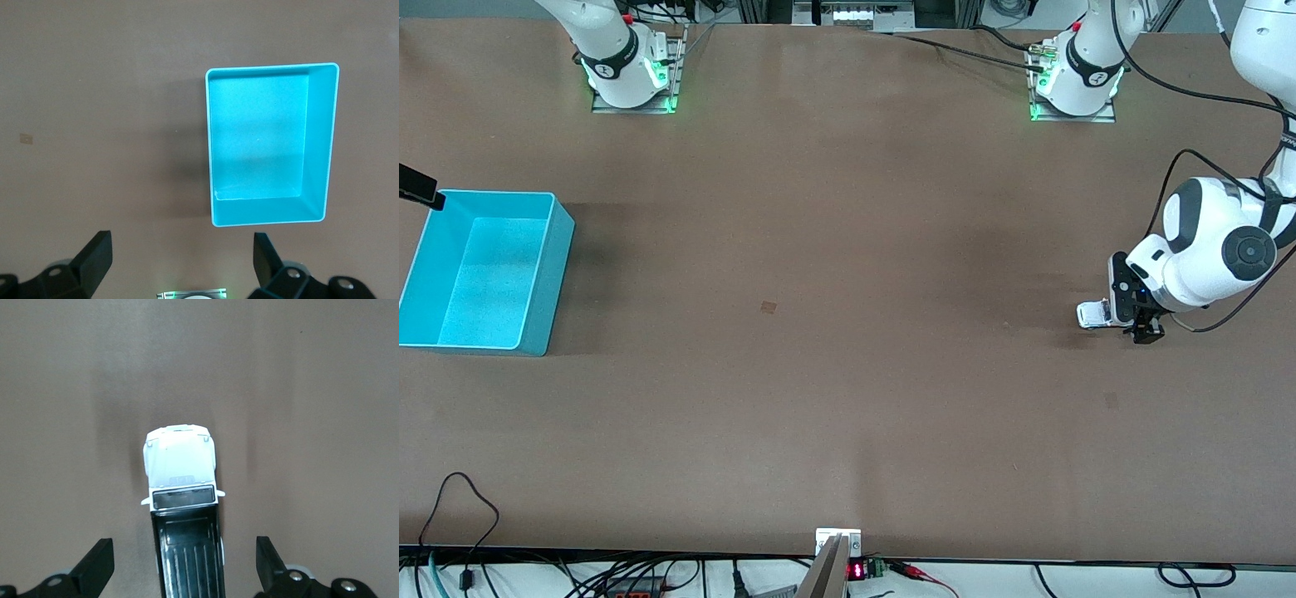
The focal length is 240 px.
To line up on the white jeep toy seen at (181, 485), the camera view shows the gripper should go up.
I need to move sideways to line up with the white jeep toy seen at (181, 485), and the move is 0.004 m left.
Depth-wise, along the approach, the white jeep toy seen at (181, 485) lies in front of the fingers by 0.005 m.
